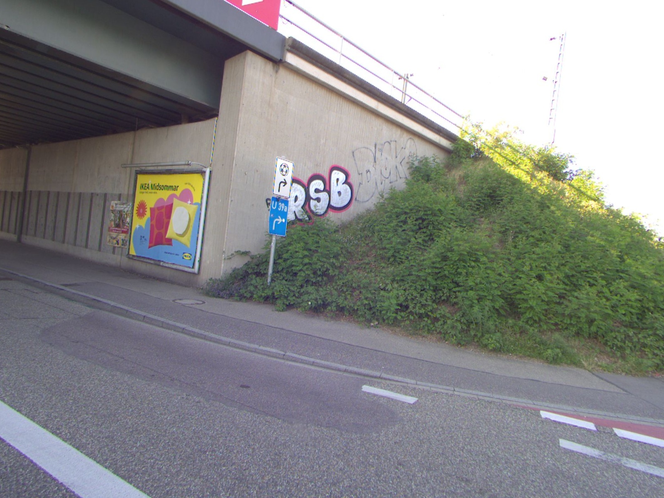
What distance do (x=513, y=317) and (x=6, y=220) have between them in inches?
950

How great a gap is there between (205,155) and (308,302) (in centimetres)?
530

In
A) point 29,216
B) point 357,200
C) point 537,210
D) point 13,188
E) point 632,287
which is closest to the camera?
point 632,287

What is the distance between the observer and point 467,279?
8424mm

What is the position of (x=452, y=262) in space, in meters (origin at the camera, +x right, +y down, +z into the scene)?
(2.66, 0.30, 8.99)

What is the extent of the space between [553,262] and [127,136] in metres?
13.4

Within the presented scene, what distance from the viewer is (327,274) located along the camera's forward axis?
33.8 ft

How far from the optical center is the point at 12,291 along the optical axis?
878 centimetres

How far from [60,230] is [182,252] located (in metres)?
8.92

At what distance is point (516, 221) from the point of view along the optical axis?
10.5 m

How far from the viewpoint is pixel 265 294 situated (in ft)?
30.8

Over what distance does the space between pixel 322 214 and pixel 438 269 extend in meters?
4.67

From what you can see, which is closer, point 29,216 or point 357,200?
point 357,200

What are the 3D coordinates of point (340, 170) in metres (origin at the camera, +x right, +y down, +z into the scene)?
(0.29, -2.41, 13.15)

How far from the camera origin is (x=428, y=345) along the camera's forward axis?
7.55 m

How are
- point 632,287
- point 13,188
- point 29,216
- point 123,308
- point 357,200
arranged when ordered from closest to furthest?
point 123,308
point 632,287
point 357,200
point 29,216
point 13,188

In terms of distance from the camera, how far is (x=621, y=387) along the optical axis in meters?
6.41

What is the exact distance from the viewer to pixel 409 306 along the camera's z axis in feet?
28.9

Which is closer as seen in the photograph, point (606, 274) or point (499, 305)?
point (499, 305)

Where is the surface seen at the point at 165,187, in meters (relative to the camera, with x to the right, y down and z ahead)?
(-4.92, -1.74, 12.18)

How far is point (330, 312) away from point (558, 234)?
18.9 ft

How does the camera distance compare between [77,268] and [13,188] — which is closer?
[77,268]

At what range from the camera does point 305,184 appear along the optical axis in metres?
12.2
